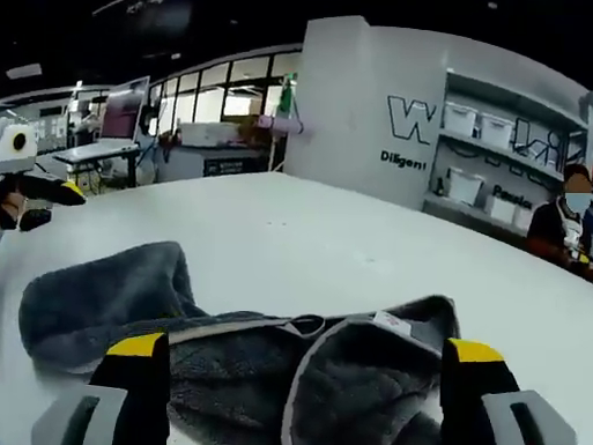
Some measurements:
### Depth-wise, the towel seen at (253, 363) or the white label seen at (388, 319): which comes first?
the towel

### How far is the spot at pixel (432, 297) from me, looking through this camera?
roughly 24.5 cm

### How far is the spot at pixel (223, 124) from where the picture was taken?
roughly 243.6 cm

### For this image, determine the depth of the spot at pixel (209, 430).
roughly 10.7 cm

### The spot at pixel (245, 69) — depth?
roughly 386.8 cm

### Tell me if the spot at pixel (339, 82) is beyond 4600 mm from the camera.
no

